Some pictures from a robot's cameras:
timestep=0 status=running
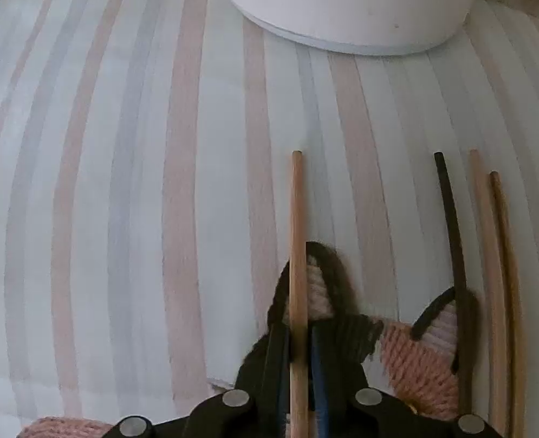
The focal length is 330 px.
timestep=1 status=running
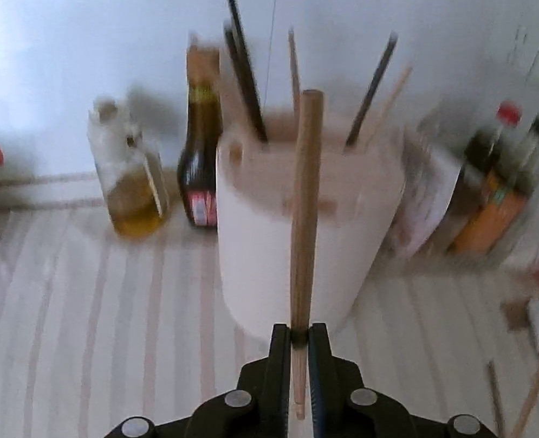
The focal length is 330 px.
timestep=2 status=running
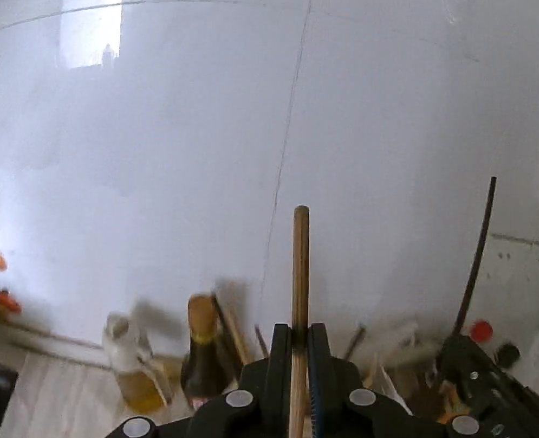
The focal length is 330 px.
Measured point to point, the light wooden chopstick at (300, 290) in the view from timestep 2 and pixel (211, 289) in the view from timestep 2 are 10.7 inches apart.
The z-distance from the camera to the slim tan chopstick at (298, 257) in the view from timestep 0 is 5.1 inches.
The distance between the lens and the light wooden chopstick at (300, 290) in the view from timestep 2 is 5.0 inches.
